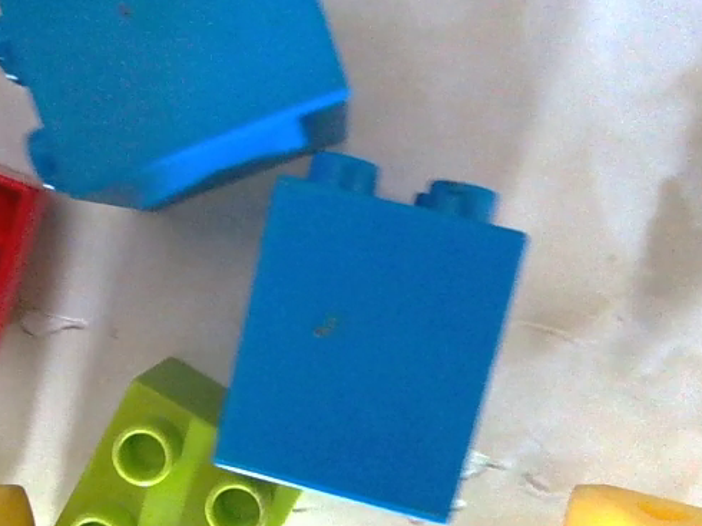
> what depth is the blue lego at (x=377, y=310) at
approximately 70mm
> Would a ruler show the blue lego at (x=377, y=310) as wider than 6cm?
no
